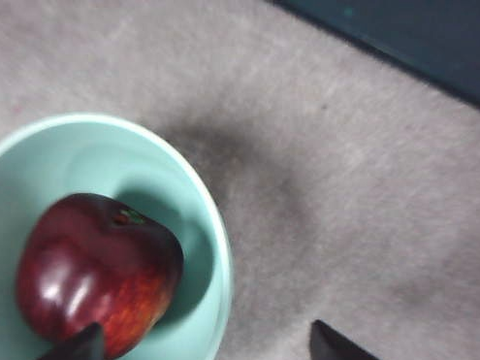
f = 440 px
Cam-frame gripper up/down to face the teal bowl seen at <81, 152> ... up
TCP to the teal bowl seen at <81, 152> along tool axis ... 8 centimeters
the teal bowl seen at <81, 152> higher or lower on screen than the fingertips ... higher
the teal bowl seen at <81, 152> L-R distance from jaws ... left by 5 centimeters
